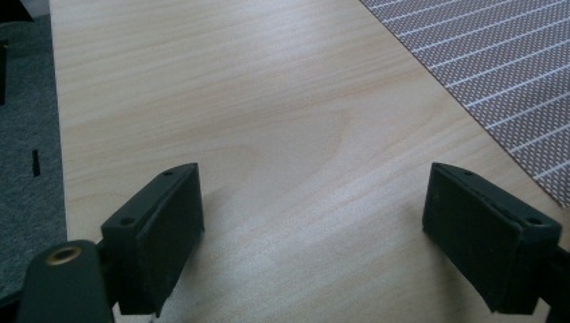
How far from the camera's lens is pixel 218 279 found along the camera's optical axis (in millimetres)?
93

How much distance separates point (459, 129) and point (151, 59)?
144 mm

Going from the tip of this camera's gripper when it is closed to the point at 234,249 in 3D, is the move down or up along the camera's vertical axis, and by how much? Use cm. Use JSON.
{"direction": "down", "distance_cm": 2.2}

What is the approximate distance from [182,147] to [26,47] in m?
1.50

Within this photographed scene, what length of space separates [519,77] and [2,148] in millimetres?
1282

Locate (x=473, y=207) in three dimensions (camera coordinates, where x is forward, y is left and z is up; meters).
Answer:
(0.067, -0.044, -0.011)

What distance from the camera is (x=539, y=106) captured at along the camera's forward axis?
0.13m

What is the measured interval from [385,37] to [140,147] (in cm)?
12.9

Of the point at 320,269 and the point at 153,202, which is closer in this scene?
the point at 153,202

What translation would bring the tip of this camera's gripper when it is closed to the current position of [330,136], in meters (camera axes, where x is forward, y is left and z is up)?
(0.007, -0.009, 0.018)

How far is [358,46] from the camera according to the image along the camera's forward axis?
0.15 meters

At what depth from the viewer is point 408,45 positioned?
0.15 m

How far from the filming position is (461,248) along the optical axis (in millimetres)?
72

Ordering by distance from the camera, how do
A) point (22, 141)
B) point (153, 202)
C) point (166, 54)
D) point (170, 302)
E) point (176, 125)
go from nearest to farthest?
point (153, 202), point (170, 302), point (176, 125), point (166, 54), point (22, 141)

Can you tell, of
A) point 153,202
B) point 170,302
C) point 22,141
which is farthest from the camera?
point 22,141

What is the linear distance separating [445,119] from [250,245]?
9.7 centimetres

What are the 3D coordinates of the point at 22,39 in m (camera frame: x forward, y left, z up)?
(1.176, 1.067, 0.494)

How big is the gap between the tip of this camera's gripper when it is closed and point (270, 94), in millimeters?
44

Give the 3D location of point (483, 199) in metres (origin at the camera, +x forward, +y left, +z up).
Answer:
(0.065, -0.044, -0.009)

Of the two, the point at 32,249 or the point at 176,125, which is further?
the point at 32,249

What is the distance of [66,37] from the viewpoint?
15.0 cm

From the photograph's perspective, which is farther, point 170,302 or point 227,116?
point 227,116

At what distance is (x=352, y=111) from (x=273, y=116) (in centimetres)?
3.4

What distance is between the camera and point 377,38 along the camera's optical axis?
5.90 inches

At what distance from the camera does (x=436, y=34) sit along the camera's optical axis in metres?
0.15

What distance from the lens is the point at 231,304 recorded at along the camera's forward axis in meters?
0.09

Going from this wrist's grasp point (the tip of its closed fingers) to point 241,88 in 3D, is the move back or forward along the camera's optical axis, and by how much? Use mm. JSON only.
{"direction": "forward", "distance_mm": 19}
